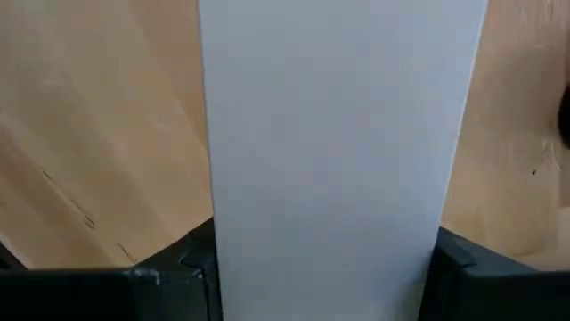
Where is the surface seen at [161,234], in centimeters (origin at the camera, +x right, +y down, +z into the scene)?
(-7.3, 4.3, 17.0)

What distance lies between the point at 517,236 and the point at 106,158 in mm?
245

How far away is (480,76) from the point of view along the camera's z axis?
13.4 centimetres

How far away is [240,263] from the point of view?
6.6 centimetres

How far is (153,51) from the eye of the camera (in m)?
0.125

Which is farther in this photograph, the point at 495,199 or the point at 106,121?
the point at 495,199

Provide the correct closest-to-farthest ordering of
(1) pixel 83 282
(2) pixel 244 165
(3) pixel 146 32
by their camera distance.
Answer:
(1) pixel 83 282, (2) pixel 244 165, (3) pixel 146 32

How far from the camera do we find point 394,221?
0.204ft

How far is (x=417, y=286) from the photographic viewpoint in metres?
0.070

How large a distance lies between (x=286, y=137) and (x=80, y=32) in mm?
120

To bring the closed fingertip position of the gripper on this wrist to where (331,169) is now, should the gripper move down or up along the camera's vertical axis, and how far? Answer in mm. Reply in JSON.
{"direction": "up", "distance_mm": 17}

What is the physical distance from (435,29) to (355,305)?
6.3 cm

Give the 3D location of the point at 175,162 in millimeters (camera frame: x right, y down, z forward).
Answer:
(-57, 0, 149)

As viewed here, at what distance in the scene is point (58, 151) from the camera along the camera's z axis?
0.144 m

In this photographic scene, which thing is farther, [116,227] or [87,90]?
[116,227]

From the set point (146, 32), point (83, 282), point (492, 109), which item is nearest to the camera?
point (83, 282)

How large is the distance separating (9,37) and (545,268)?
12.70 inches

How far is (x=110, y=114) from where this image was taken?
13.7 centimetres

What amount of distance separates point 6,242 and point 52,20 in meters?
0.136

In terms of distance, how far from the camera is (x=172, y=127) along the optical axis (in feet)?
0.461

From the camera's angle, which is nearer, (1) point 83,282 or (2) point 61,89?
(1) point 83,282

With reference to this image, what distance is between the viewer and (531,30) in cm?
12.6

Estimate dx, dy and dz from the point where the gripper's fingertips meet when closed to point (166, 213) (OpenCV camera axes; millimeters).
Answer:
(-79, 11, 54)

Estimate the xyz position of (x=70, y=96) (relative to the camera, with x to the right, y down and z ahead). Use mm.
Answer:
(-100, -30, 132)

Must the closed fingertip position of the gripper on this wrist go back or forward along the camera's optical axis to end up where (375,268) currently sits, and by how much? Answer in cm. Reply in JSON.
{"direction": "back", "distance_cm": 4.2}

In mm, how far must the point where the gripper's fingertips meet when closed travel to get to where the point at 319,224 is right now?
47

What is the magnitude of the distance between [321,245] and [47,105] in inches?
5.74
